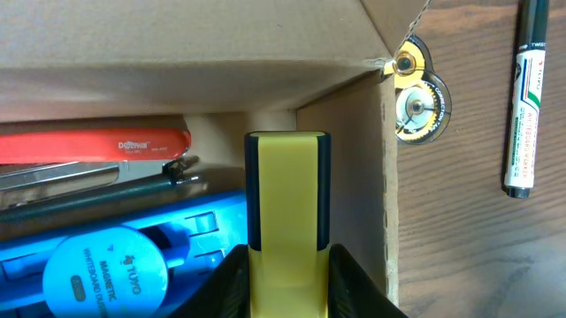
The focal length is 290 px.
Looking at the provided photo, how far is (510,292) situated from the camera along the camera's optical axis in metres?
0.218

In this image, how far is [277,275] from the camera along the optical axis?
0.075 m

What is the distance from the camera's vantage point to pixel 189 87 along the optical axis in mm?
94

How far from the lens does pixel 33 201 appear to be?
0.137 m

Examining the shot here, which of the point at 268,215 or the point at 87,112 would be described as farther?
the point at 87,112

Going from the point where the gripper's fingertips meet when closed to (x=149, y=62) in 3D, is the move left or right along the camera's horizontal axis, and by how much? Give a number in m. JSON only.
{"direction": "left", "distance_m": 0.031}

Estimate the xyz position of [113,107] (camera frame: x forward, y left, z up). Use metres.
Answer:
(0.117, 0.071, 0.021)

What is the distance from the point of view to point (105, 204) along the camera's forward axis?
0.149m

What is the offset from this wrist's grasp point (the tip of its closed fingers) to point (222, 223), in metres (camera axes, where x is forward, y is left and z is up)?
(0.060, 0.033, -0.001)

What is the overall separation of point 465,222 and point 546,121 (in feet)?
0.323

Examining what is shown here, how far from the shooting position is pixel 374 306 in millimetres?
60

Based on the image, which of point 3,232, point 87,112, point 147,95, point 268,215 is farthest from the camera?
point 3,232

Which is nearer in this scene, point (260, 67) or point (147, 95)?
point (260, 67)

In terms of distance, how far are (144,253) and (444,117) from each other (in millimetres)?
196

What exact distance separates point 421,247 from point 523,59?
0.480 feet

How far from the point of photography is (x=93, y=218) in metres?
0.149

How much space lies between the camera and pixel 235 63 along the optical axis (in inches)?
2.86

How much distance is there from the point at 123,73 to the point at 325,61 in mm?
52

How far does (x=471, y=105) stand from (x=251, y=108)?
0.154m

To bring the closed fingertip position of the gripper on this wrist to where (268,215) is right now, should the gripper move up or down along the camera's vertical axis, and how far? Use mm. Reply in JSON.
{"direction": "up", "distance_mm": 19}

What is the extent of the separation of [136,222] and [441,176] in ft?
0.625

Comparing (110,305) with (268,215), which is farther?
(110,305)

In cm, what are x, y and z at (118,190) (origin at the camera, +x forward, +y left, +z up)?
(14.4, 8.5, -1.6)

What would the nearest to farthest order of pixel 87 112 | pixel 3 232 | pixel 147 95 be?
pixel 147 95 → pixel 87 112 → pixel 3 232

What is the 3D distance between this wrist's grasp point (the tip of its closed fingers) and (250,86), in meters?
0.060

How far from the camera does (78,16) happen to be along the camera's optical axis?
0.229 feet

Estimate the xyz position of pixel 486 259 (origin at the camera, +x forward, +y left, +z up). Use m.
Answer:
(0.211, -0.150, -0.074)
